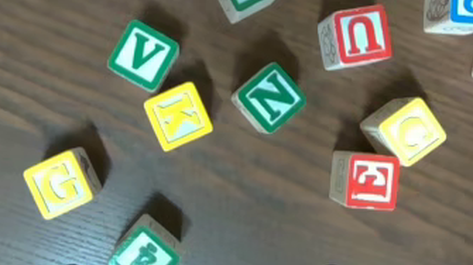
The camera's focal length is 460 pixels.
Query: Tell me if the green-framed cube at (144, 54) is wider than 0.5 in. Return a boolean.
Result: true
Query: Find the depth of the green-framed cube at (144, 54). I need it in inches.
Result: 10
Query: I want to know how far the yellow-topped cube at (62, 181) is from the camera. I need it in inches.
Result: 10
Query: Quick check: the yellow block at (175, 110) wider than 2 in? Return a boolean.
Result: false
